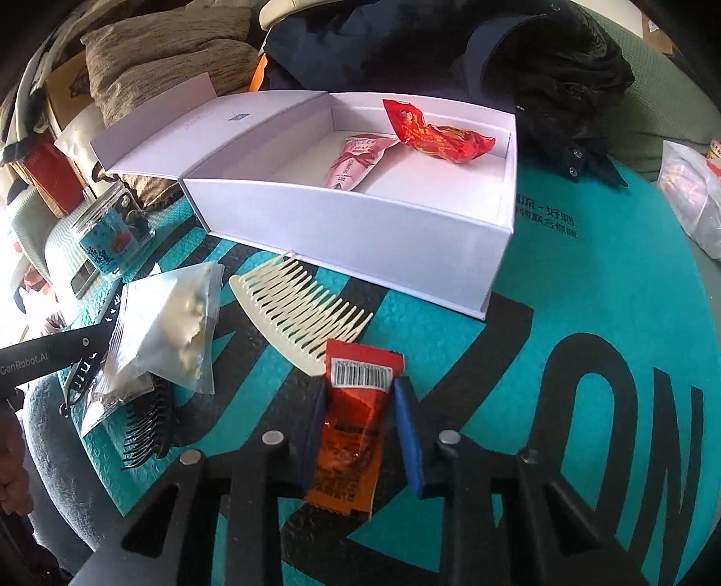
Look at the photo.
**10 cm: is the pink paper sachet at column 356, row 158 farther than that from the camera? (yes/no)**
Yes

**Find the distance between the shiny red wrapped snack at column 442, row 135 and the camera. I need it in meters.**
Close to 0.19 m.

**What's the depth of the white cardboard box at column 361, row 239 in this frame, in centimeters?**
The white cardboard box at column 361, row 239 sits about 14 cm away.

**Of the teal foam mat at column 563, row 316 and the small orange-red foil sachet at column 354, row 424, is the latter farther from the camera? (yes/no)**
No

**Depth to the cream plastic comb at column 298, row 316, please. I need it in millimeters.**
About 153 mm.

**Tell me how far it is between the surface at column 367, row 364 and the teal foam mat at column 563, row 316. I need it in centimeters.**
It comes to 13 cm.

